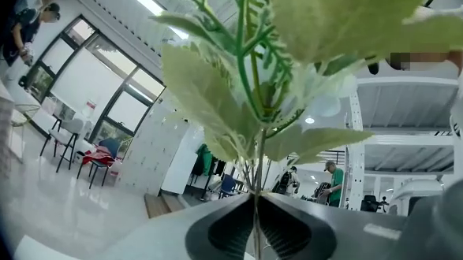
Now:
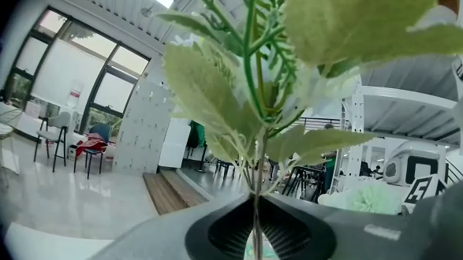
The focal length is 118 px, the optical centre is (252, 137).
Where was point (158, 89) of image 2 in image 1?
[170, 115]
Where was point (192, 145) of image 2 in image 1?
[196, 172]
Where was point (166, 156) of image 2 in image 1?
[169, 181]
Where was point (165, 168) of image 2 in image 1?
[167, 192]
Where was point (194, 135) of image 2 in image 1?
[200, 164]
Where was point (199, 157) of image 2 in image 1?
[202, 186]
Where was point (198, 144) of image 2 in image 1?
[203, 172]
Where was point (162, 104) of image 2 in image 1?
[173, 130]
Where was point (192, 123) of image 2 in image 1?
[199, 150]
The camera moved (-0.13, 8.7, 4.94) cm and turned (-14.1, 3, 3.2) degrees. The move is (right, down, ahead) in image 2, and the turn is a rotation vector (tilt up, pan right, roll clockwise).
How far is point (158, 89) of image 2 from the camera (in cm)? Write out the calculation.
Match in image 1: (170, 115)
Lens distortion: too large to triangulate
Depth by eye ≈ 200.0 cm
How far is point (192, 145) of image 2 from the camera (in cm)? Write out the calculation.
Match in image 1: (196, 172)
Lens distortion: small
Corrected for the turn = (196, 172) rotated by (14.1, -3, -3.2) degrees = (192, 146)
Shift in y = 146 - 145 = 1 px, too small to triangulate
Depth by eye ≈ 295.1 cm
